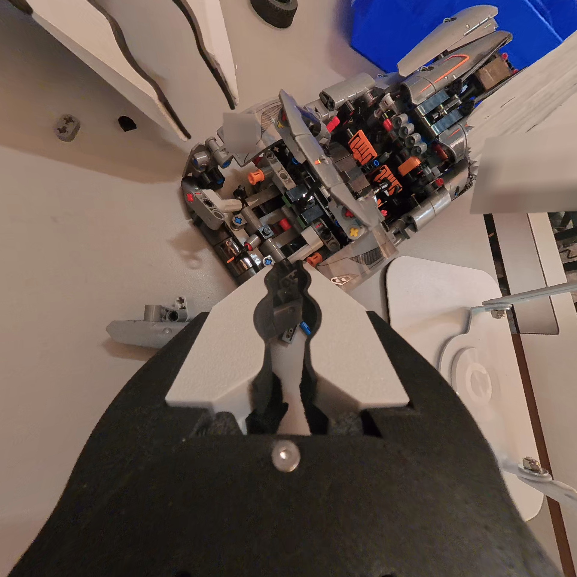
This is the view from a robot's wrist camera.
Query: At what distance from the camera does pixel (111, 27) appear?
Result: Approximately 10.1 centimetres.
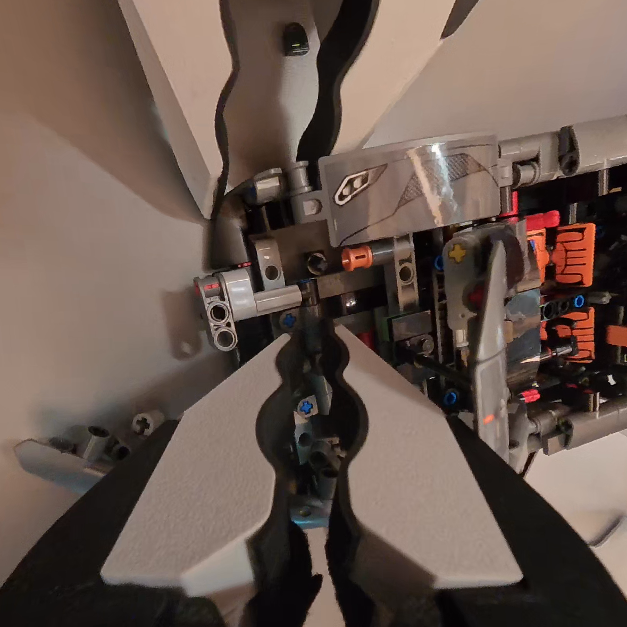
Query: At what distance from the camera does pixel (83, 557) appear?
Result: Approximately 6.1 centimetres.
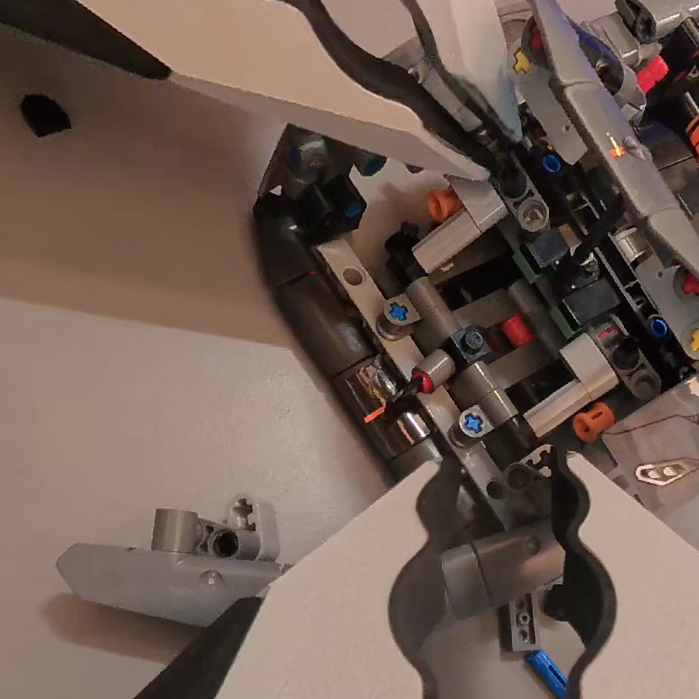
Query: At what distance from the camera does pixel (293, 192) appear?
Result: Approximately 18.3 centimetres.
